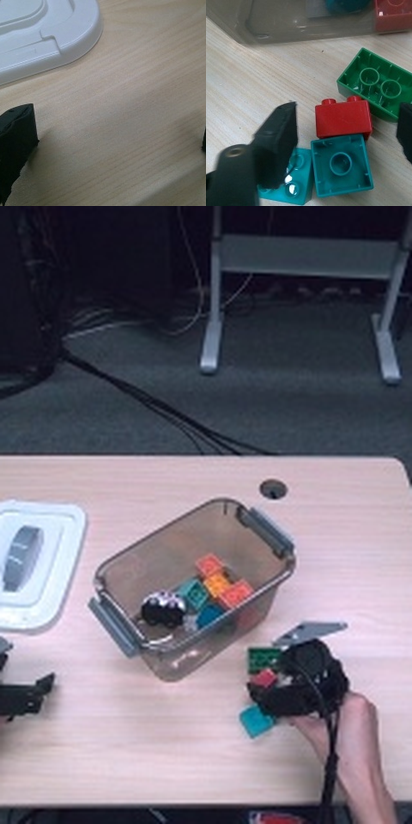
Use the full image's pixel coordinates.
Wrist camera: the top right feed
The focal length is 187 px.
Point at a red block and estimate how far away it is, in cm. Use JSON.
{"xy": [343, 119], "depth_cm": 10.8}
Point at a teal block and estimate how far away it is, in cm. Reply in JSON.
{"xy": [341, 166], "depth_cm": 11.1}
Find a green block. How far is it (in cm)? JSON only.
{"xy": [381, 84], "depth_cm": 12.9}
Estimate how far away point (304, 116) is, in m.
0.14
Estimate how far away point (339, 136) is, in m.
0.11
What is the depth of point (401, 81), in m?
0.13
